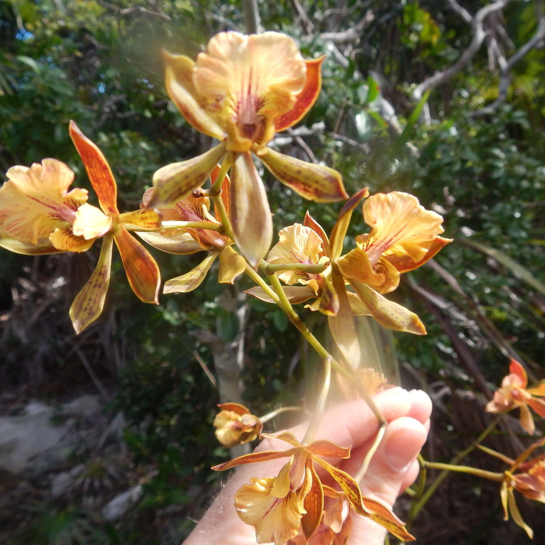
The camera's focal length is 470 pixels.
> Now determine: the surface at (197, 89) or the surface at (392, 226), which is farther from the camera?
The surface at (392, 226).
> How far do you reckon the surface at (197, 89) is from the surface at (35, 208)? Measure in centimeters.
6 cm.
> How far off is the yellow orange orchid flower seen at (244, 126) from whoever took this picture? Measure in centimeters.
13 cm.
> What's the camera's distance to the surface at (35, 208)? Measure in centimeters.
14 cm.
> distance camera the red-streaked petal seen at (250, 211)
Measure in centimeters.
12 cm.
